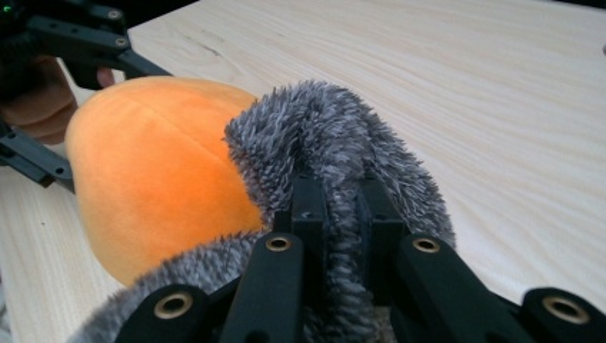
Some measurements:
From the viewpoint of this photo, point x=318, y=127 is 11.9cm away.
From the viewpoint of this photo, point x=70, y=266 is 20.9cm away.
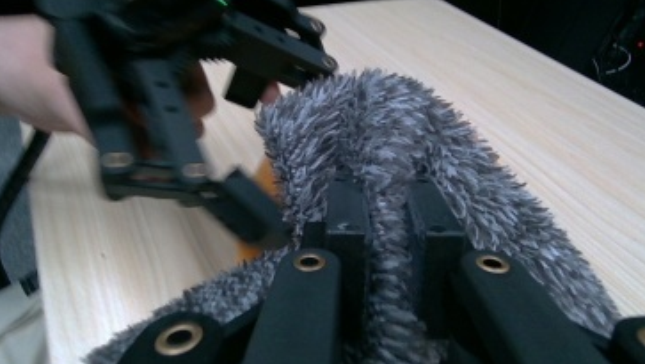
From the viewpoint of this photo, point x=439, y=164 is 10.8cm away.
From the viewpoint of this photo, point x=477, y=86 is 43.9cm away.
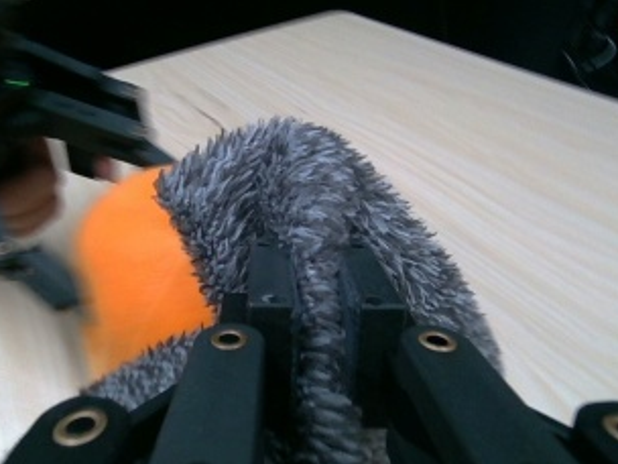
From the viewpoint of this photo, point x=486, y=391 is 6.1cm away.
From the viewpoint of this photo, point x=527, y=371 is 23.7cm away.
